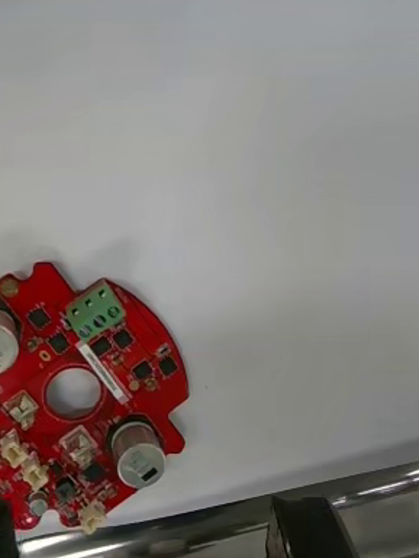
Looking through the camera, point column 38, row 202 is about 17.1cm away.
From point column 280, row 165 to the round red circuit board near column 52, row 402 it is 11.0cm.
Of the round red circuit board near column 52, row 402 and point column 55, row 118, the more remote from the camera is the round red circuit board near column 52, row 402.
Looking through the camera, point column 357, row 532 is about 22.3cm away.
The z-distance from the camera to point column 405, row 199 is 20.0cm.
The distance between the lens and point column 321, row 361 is 21.5cm.
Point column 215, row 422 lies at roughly 21.3cm from the camera.
